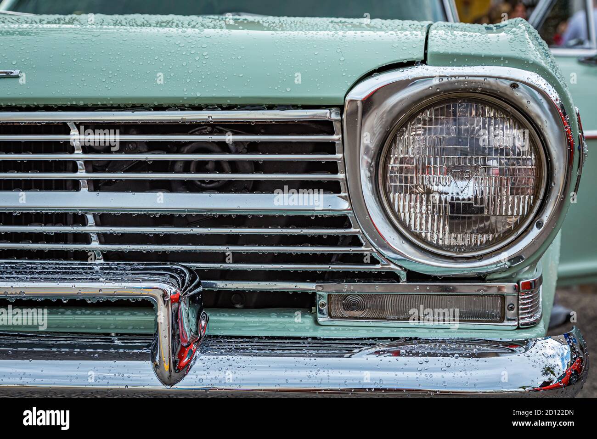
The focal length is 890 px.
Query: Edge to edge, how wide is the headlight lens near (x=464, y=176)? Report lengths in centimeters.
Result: roughly 17.2 cm
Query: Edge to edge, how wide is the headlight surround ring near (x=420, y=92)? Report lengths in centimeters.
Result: roughly 23.9 cm
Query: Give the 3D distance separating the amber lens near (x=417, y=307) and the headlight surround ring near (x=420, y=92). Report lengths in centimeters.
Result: roughly 23.8 cm
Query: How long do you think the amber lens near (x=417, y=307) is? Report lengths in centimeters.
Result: roughly 19.2 cm
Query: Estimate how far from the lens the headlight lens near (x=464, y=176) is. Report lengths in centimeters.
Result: roughly 94.2 cm
